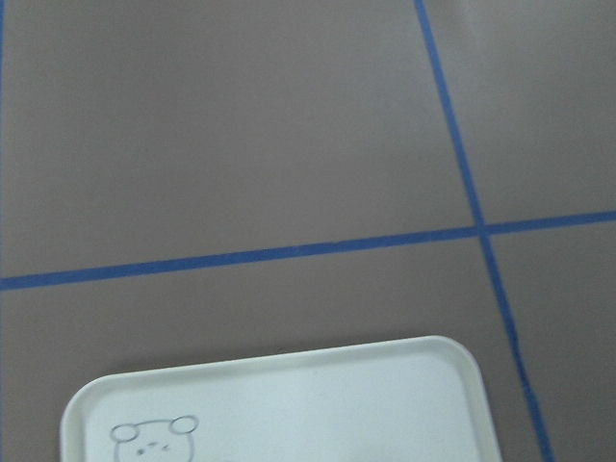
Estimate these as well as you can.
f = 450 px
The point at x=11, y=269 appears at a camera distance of 34 cm.
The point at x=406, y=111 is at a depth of 41 cm.
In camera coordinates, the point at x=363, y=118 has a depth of 40 cm.
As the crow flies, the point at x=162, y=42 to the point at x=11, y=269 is 23 cm.
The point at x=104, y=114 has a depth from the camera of 38 cm.
